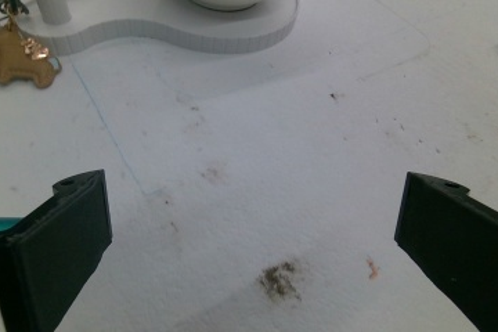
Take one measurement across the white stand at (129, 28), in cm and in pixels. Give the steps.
Actual size ≈ 22.5 cm
Edge pixels: (21, 28), (292, 28)
Apparent size = 292 - 21 = 271 px
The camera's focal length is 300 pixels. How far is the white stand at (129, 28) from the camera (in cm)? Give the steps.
Distance from the camera = focal length × actual size / apparent size = 300 × 22.5 / 271 = 24.9 cm
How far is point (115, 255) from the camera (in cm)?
15.7
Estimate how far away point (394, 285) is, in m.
0.17
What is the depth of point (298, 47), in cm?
27.7
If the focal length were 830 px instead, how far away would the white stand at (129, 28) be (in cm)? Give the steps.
Distance from the camera = focal length × actual size / apparent size = 830 × 22.5 / 271 = 68.9 cm
